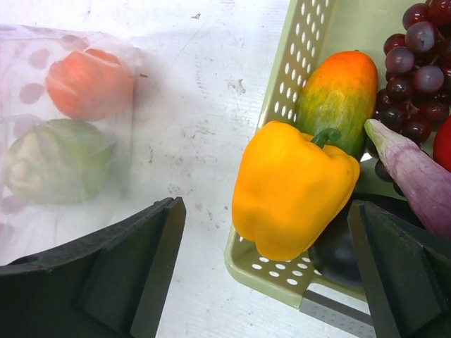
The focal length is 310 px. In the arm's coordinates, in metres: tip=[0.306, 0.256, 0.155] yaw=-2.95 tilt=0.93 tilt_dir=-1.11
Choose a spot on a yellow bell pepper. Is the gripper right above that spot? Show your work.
Yellow bell pepper: at (297, 175)
Spot straight below the gripper: (281, 201)
Gap right in the image: about 0.010 m
Gap up in the image: about 0.014 m
Image right, in the arm's axes = (cos(yaw), sin(yaw)) = (cos(-2.95), sin(-2.95)) = (-0.982, -0.190)
Image up, in the arm's axes = (-sin(yaw), cos(yaw)) = (0.190, -0.982)
Move = gap right * image right + gap up * image up = 0.010 * (-0.982, -0.190) + 0.014 * (0.190, -0.982) = (-0.007, -0.016) m
Target = tip + move = (0.306, 0.256) + (-0.007, -0.016) = (0.299, 0.240) m
Length of the move = sqrt((-0.007)^2 + (-0.016)^2) = 0.017 m
Lined up (within 0.02 m)? 0.017 < 0.02, so yes
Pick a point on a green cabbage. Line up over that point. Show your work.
Green cabbage: at (59, 158)
Spot straight below the gripper: (281, 201)
Gap right in the image: about -0.235 m
Gap up in the image: about 0.029 m
Image right, in the arm's axes = (cos(yaw), sin(yaw)) = (cos(-2.95), sin(-2.95)) = (-0.982, -0.190)
Image up, in the arm's axes = (-sin(yaw), cos(yaw)) = (0.190, -0.982)
Move = gap right * image right + gap up * image up = -0.235 * (-0.982, -0.190) + 0.029 * (0.190, -0.982) = (0.236, 0.016) m
Target = tip + move = (0.306, 0.256) + (0.236, 0.016) = (0.542, 0.272) m
Length of the move = sqrt(0.236^2 + 0.016^2) = 0.237 m
Lined up before moving (within 0.02 m)? 0.237 >= 0.02, so no
